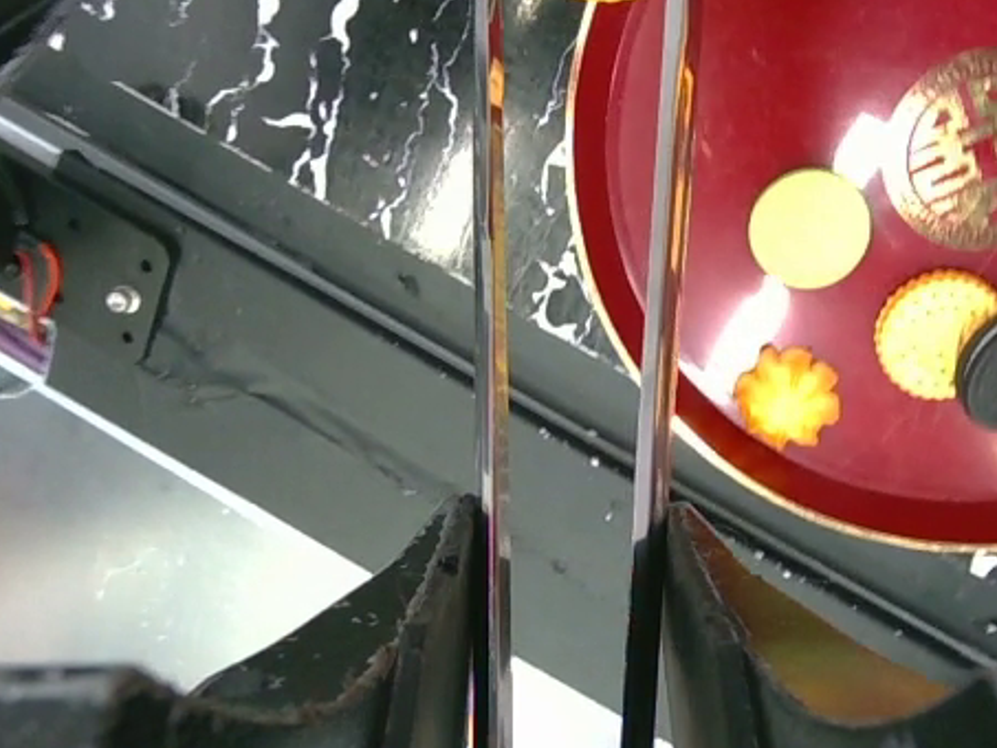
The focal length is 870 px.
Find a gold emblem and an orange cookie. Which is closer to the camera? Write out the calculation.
Gold emblem: pixel (993, 128), depth ≈ 30.9 cm
Orange cookie: pixel (786, 399), depth ≈ 35.2 cm
Comparison: 30.9 < 35.2
Answer: gold emblem
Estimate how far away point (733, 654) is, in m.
0.084
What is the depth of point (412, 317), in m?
0.409
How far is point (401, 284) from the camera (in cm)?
40.6
